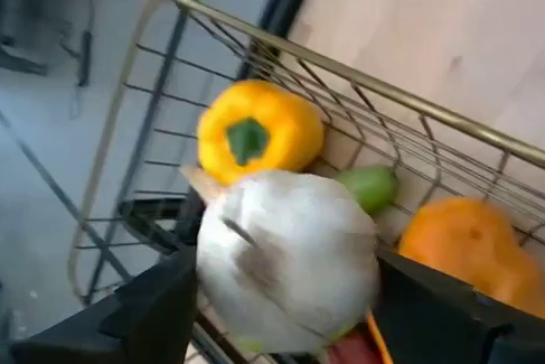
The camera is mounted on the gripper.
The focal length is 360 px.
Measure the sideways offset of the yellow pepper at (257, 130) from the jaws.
Just about 0.003 m to the left.
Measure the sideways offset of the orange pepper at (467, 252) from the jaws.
Just about 0.096 m to the right.
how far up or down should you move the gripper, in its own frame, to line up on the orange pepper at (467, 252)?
The gripper should go 0.025 m down.
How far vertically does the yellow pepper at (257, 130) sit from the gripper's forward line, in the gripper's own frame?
It's 0.023 m up.
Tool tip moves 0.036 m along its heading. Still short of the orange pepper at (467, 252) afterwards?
yep
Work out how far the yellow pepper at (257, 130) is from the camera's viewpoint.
Looks like 0.223 m.
